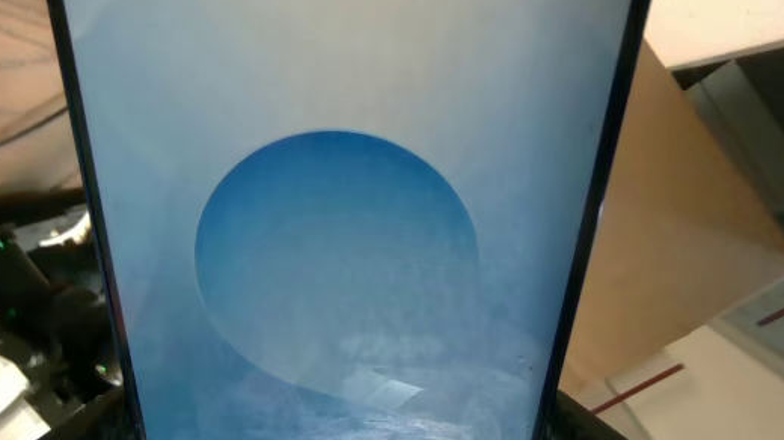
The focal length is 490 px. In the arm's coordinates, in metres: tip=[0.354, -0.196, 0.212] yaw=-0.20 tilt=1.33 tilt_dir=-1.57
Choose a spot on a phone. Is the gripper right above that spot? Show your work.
Phone: pixel (347, 122)
Going straight down, the gripper lands at: (338, 415)
Error right in the picture ≈ 0.035 m
Error up in the picture ≈ 0.016 m
Picture right, in the arm's axes = (cos(yaw), sin(yaw)) = (cos(-0.20), sin(-0.20)) = (0.980, -0.199)
Picture up, in the arm's axes = (-sin(yaw), cos(yaw)) = (0.199, 0.980)
Move = error right × picture right + error up × picture up = 0.035 × (0.980, -0.199) + 0.016 × (0.199, 0.980) = (0.037, 0.009) m
New position = tip + move = (0.354, -0.196) + (0.037, 0.009) = (0.391, -0.187) m
Length of the move = √(0.037² + 0.009²) = 0.038 m
Lined up (within 0.02 m)? 0.038 ≥ 0.02, so no
